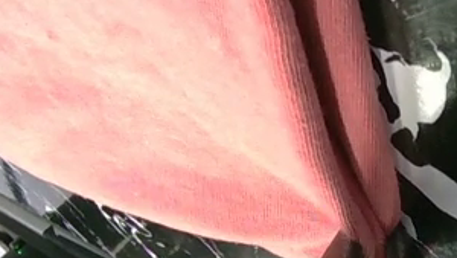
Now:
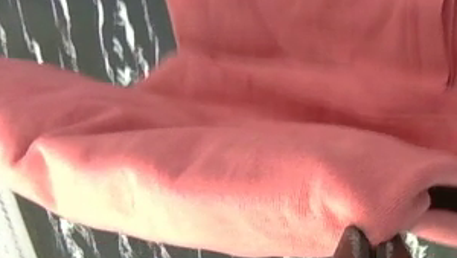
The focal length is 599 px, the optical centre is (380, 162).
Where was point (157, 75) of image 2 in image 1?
out of view
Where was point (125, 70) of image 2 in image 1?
out of view
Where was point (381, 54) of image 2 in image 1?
out of view
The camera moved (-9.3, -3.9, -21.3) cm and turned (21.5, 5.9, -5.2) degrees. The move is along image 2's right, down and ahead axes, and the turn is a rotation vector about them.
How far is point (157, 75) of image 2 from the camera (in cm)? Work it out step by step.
In image 1: out of view, so can't triangulate
Depth by eye: about 34.6 cm
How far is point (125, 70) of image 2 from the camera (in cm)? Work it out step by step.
In image 1: out of view, so can't triangulate
Depth by eye: about 43.6 cm
